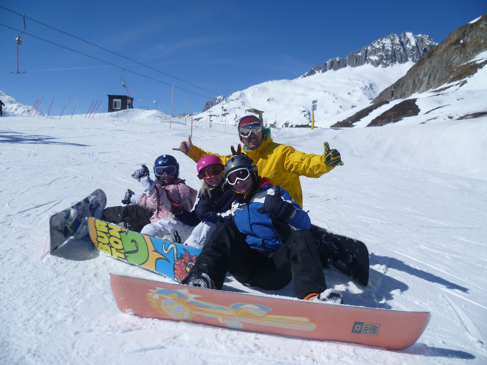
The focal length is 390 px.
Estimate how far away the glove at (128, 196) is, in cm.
308.0
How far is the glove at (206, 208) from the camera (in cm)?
236.0
